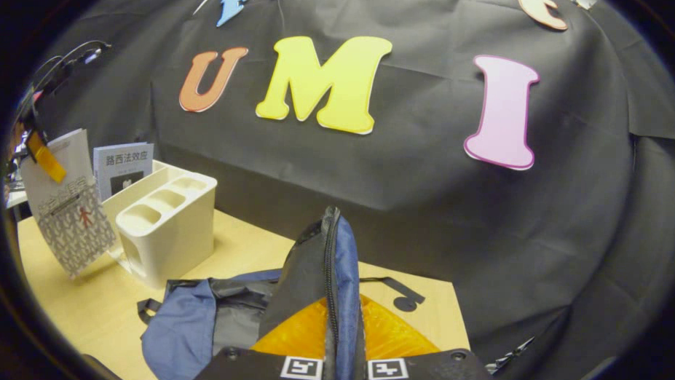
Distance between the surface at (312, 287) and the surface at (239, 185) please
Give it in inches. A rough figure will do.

24 inches

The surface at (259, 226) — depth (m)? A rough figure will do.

0.69 meters

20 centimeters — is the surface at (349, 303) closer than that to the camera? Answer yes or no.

yes

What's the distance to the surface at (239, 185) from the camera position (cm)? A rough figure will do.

68 centimeters

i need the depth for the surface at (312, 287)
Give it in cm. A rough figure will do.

14 centimeters

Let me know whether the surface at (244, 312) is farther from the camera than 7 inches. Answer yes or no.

yes

